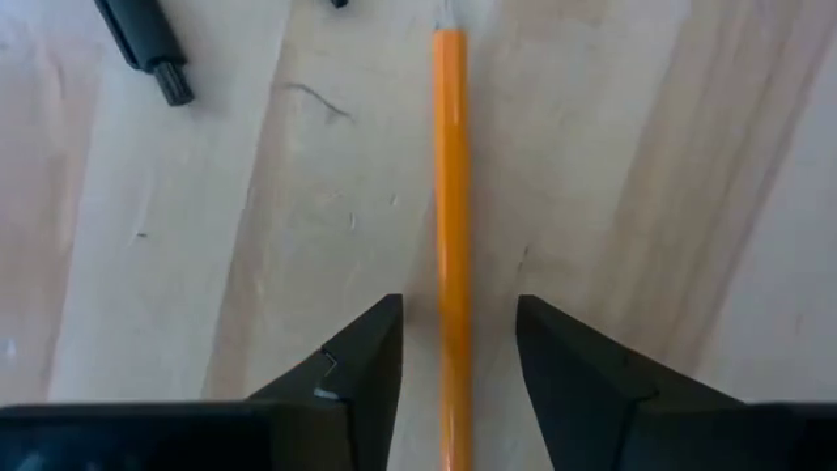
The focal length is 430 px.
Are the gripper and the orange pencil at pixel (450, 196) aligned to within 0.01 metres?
no
